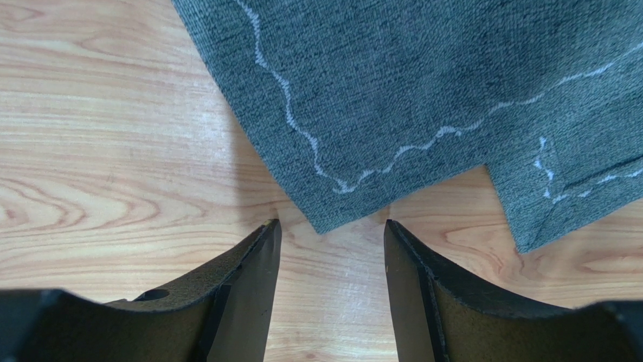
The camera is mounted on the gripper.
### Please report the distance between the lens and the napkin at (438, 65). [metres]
Its depth is about 0.117 m.

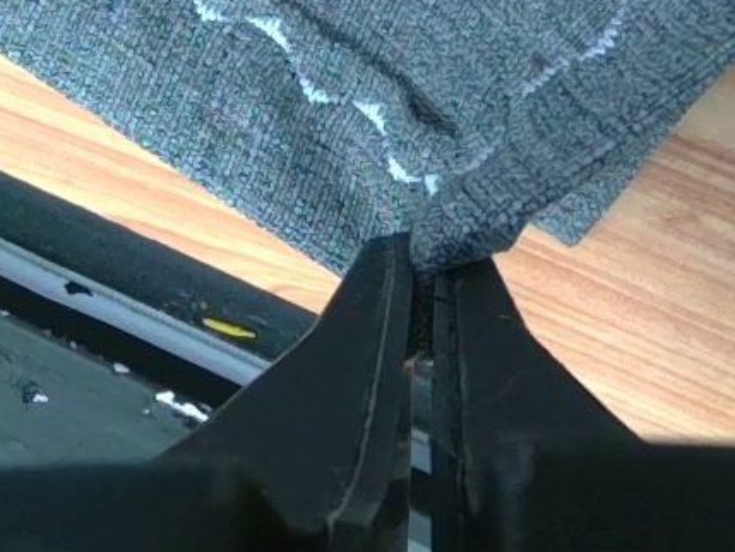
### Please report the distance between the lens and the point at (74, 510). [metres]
Its depth is about 0.035 m.

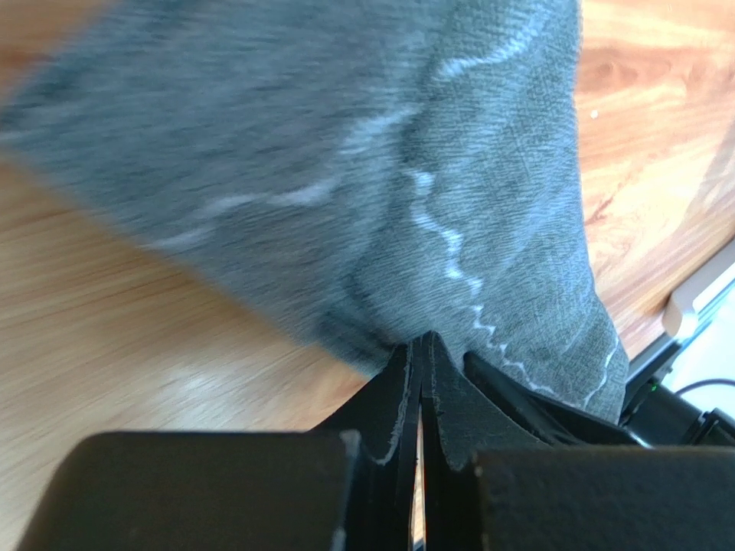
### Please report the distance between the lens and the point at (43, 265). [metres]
Its depth is about 0.084 m.

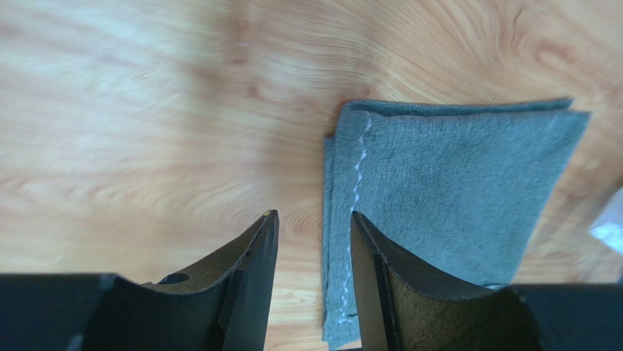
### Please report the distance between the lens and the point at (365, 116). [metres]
Its depth is about 0.224 m.

